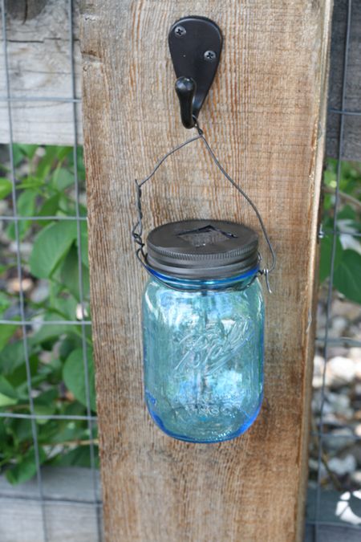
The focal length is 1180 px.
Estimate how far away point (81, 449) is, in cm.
107.0
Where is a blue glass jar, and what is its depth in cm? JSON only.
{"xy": [204, 329], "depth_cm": 75.0}
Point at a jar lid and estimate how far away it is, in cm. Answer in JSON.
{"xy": [202, 249], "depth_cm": 71.8}
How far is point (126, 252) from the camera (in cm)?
78.9
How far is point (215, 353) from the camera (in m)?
0.757
